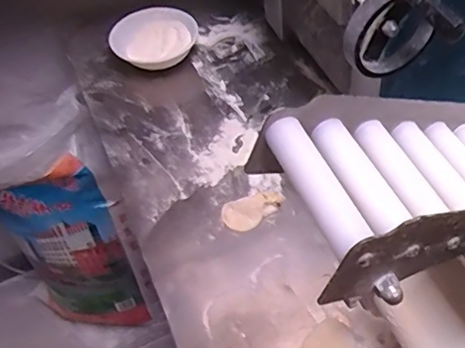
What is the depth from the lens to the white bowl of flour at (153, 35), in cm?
103.1
